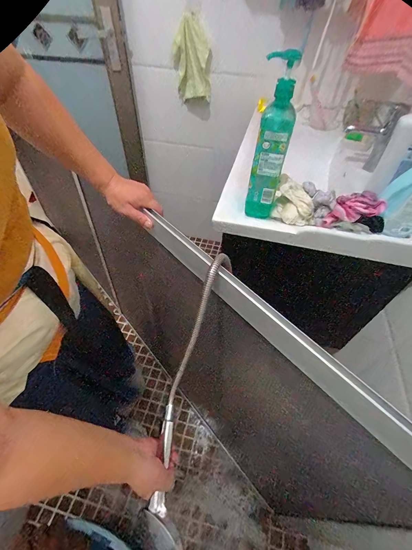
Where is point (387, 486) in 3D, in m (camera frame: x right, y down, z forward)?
(0.256, 0.298, 0.357)

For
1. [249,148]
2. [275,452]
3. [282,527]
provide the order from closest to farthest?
[275,452] → [282,527] → [249,148]

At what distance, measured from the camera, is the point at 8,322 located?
31.8cm

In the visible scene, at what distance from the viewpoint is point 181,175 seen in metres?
1.459

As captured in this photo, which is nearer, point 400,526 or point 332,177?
point 400,526

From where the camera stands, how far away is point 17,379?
362 millimetres

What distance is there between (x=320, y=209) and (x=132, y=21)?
115.7 centimetres

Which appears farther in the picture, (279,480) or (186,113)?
(186,113)

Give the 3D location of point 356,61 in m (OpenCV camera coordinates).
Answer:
(0.491, -0.696, 0.823)

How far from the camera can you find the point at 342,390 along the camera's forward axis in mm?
305

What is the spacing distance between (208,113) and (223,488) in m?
1.540

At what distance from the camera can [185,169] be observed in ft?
4.711

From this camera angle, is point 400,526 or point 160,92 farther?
point 160,92

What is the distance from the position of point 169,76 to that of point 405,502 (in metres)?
1.453

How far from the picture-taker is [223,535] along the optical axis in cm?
81.3

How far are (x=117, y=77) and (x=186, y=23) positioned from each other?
0.349 metres

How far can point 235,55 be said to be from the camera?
0.970 meters

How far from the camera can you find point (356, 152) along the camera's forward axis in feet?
2.891

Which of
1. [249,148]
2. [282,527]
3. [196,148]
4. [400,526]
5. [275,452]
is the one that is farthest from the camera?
[196,148]

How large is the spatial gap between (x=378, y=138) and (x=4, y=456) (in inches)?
41.13

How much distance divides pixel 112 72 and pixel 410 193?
120.4 cm

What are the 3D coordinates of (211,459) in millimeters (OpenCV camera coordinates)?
(21, 686, 936)

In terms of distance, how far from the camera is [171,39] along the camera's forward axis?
1004 mm
